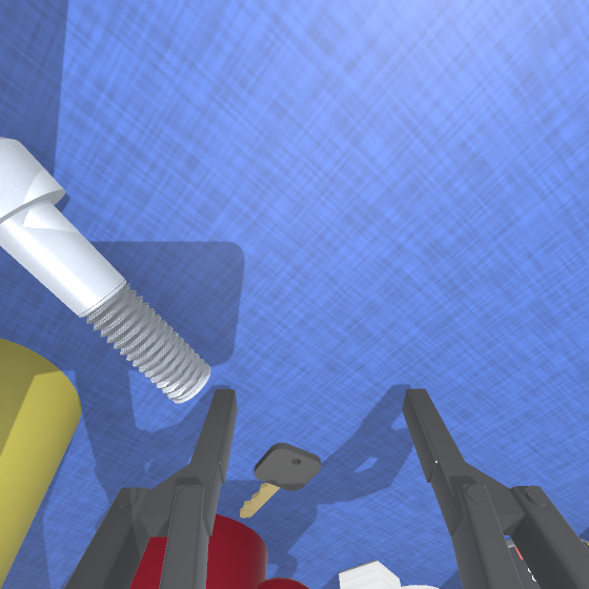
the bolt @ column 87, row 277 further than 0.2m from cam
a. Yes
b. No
b
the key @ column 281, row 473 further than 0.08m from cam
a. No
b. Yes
b
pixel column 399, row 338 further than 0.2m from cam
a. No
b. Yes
a
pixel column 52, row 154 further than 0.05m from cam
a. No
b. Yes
b
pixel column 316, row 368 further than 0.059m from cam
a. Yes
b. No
a
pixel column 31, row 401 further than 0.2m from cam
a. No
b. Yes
a
